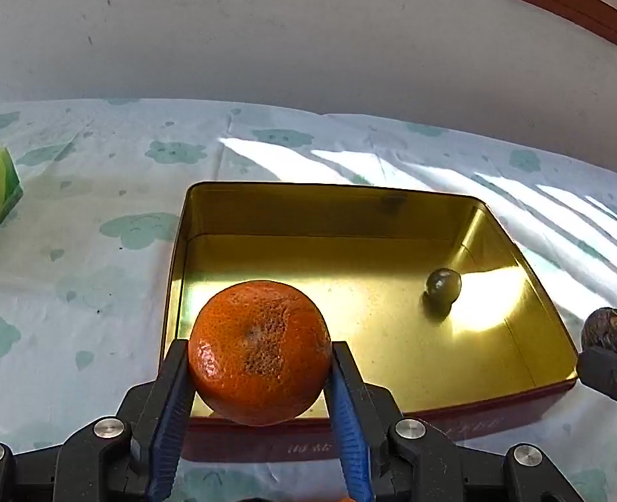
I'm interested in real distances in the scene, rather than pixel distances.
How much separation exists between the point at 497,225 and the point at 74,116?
0.493m

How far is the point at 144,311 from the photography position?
245 millimetres

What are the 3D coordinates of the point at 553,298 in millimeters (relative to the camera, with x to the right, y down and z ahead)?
(220, 42, 315)

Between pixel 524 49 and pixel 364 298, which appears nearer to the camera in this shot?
pixel 364 298

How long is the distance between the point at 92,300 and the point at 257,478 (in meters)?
0.158

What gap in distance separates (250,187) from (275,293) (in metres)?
0.184

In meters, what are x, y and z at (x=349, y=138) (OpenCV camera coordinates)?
(0.050, -0.133, 0.471)

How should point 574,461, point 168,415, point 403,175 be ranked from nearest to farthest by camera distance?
point 168,415
point 574,461
point 403,175

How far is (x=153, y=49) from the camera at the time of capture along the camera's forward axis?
56.2 cm

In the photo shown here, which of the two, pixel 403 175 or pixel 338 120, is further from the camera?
pixel 338 120

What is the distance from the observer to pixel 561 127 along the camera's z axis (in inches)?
25.92

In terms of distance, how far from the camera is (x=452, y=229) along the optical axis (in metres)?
0.337

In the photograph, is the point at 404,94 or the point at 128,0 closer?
the point at 128,0

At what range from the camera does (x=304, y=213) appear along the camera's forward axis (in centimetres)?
30.7

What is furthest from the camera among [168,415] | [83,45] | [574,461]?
[83,45]

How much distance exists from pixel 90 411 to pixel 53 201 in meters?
0.215

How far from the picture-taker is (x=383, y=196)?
12.07 inches

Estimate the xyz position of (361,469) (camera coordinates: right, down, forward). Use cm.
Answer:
(1.2, 4.5, 7.5)

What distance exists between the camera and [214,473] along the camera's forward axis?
7.06 inches

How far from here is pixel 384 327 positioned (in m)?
0.269

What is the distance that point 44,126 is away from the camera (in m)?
0.416

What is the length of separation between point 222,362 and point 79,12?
0.676 m

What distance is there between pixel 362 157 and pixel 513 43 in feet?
1.324
